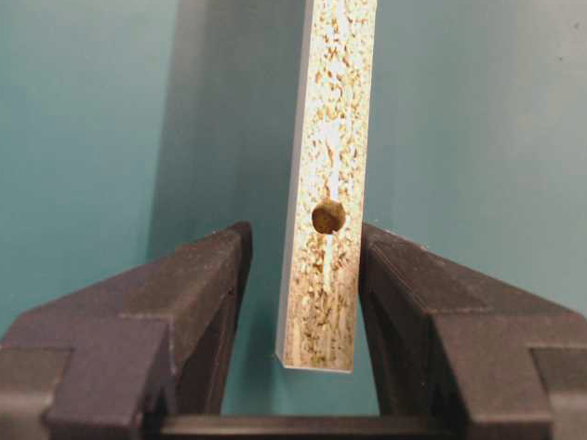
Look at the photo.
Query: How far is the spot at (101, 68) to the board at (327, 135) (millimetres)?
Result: 75 mm
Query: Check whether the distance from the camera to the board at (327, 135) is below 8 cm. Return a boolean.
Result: false
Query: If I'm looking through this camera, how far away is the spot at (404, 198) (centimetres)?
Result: 17.5 cm
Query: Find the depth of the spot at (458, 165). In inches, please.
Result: 7.0 in
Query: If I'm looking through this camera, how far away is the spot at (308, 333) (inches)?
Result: 5.1 in
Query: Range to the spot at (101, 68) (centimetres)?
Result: 16.9 cm
